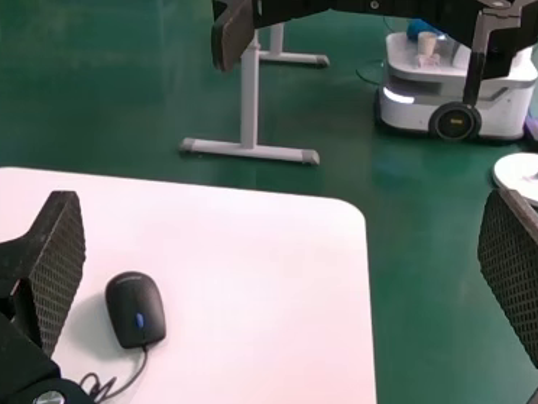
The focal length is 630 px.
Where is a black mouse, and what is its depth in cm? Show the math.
Location: (130, 293)
Endpoints: (126, 272), (145, 347)
Span in pixels = √((145 - 126)² + (347 - 272)²) = 77 px
Actual span ≈ 8.1 cm
Depth = focal length × actual span / span in pixels = 630 × 8.1 / 77 = 66.3 cm
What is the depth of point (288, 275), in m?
0.766
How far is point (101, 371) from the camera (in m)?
0.630
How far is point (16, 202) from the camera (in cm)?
85.6
